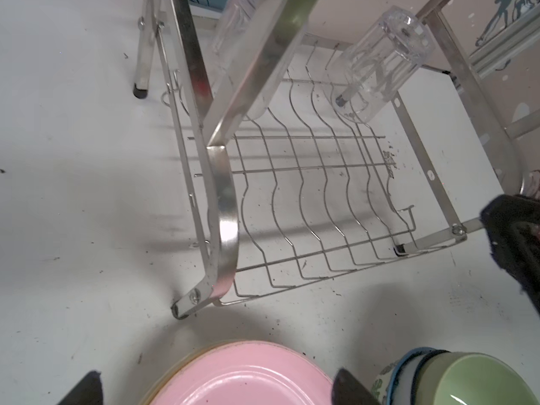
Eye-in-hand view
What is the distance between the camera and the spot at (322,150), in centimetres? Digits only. 42.4
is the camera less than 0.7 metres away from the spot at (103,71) Yes.
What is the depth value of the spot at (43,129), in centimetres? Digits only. 24.5
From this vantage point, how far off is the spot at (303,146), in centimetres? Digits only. 40.9
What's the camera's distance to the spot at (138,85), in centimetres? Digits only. 30.0
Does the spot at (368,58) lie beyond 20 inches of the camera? No.
